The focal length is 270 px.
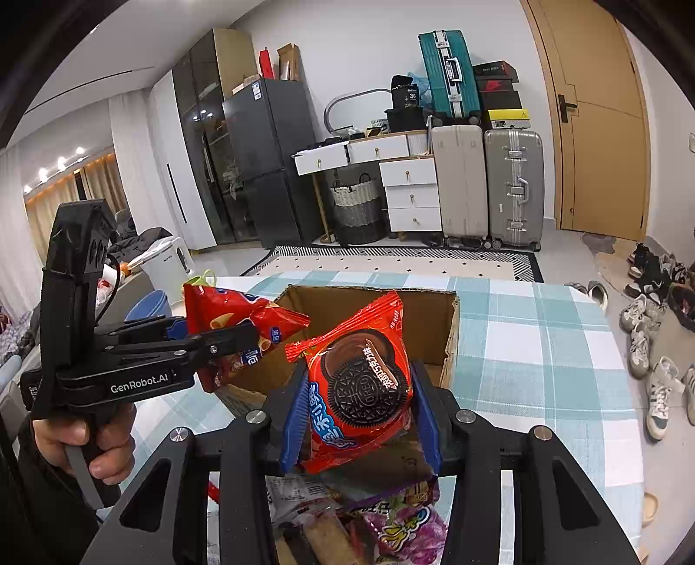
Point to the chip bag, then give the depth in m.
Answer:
(234, 317), 0.176 m

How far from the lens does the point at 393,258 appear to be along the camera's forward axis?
201.8 centimetres

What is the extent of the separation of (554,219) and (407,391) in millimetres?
2930

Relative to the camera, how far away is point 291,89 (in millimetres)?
2121

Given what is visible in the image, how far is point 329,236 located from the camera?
2.760 meters

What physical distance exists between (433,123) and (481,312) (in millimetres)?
1829

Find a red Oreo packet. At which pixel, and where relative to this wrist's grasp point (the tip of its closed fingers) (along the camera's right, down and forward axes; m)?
(359, 382), offset (-0.001, -0.005, -0.030)

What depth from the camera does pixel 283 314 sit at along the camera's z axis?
7.31 inches

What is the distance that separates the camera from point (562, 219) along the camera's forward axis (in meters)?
2.081

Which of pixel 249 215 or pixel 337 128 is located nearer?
pixel 337 128

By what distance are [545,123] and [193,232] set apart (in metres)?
4.832

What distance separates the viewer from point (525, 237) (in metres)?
1.680

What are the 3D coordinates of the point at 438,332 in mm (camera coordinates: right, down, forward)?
(98, 40, 322)

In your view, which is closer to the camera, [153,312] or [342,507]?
[342,507]

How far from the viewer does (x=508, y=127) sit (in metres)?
1.468

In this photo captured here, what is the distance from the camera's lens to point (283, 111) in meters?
2.147

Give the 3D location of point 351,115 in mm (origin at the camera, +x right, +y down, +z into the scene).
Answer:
(-87, -1949, 2305)

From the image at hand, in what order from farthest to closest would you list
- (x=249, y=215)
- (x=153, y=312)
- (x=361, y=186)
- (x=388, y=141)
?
(x=249, y=215)
(x=361, y=186)
(x=388, y=141)
(x=153, y=312)

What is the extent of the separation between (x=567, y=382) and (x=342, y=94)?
3029 mm

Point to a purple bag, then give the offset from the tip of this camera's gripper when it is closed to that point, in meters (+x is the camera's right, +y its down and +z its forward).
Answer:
[403, 522], offset (0.033, 0.137, 0.024)
